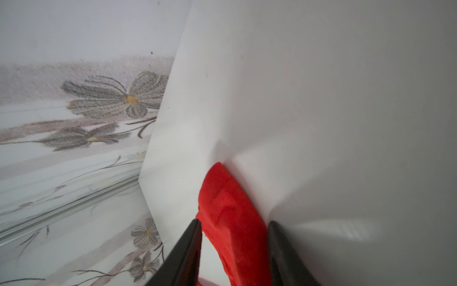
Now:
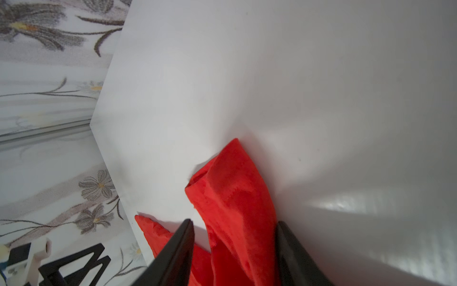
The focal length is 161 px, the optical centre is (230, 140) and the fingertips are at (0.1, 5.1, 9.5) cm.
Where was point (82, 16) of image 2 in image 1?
[128, 122]
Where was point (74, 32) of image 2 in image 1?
[124, 131]
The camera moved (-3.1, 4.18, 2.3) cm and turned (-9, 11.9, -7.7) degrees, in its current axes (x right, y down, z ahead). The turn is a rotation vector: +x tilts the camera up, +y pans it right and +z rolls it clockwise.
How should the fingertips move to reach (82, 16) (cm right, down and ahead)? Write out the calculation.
Same point in image 1: (128, 122)
Lens distortion: small, but non-square pixels can throw off triangulation
Depth ≈ 17.0 cm
Right of the camera ≈ -15.8 cm
Down from the camera ≈ -12.3 cm
From the fingertips = (right, down, depth) - fingertips = (-15.8, -12.3, 17.0) - (0.1, 5.1, 9.5) = (-15.9, -17.4, 7.5) cm
If I closed now, would that point be between the fingertips? no
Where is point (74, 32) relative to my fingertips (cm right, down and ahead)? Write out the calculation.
Same point in image 1: (124, 131)
Lens distortion: small, but non-square pixels can throw off triangulation
Depth ≈ 18.8 cm
Right of the camera ≈ -18.4 cm
Down from the camera ≈ -11.8 cm
From the fingertips = (right, down, depth) - fingertips = (-18.4, -11.8, 18.8) - (0.1, 5.1, 9.5) = (-18.5, -16.9, 9.3) cm
If I closed now, would that point be between the fingertips? no
